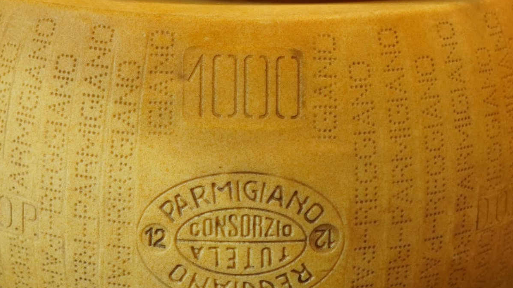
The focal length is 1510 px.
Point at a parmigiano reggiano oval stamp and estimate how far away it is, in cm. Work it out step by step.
Position in the image: (240, 238)
Edge pixels: (139, 238), (343, 238)
Span in pixels = 343 − 139 = 204 px
Physical span ≈ 11.9 cm
Depth = focal length × physical span / span in pixels = 1510 × 11.9 / 204 = 88.1 cm
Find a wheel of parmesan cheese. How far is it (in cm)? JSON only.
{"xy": [225, 178], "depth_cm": 86.8}
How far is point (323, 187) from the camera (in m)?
0.873
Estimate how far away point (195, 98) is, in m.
0.876
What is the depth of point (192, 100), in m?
0.876
